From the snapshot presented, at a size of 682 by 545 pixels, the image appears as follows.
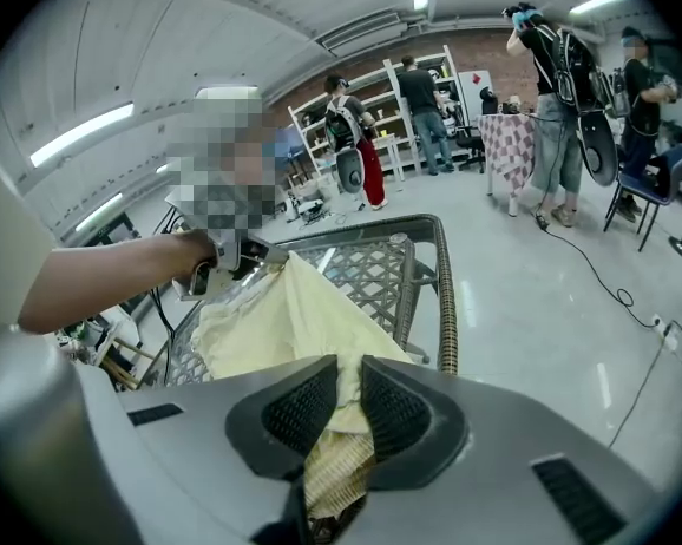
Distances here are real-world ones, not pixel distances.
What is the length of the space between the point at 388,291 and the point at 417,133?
11.634 feet

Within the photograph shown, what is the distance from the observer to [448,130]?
219.2 centimetres

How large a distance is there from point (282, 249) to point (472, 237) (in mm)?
1371

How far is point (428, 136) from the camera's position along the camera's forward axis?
2.025 meters

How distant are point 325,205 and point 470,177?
7.238ft

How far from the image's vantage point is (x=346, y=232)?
409 mm

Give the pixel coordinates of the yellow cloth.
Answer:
(284, 321)

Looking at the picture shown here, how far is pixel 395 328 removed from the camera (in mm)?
198

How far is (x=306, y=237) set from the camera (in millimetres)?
479

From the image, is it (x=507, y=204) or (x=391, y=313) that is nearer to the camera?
(x=391, y=313)

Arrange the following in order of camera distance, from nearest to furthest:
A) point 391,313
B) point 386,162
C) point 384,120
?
point 391,313
point 384,120
point 386,162

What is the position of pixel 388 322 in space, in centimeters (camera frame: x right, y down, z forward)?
(5.8, 6.1, 20.8)

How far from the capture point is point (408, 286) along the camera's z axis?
0.234 metres

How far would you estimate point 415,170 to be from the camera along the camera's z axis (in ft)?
9.154

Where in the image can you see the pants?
[335,447]

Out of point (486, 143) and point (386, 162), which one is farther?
point (386, 162)

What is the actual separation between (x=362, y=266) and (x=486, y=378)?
75.6 cm

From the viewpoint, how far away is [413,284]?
0.232m

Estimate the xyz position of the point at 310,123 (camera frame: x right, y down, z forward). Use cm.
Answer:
(-60.4, -290.4, 285.2)
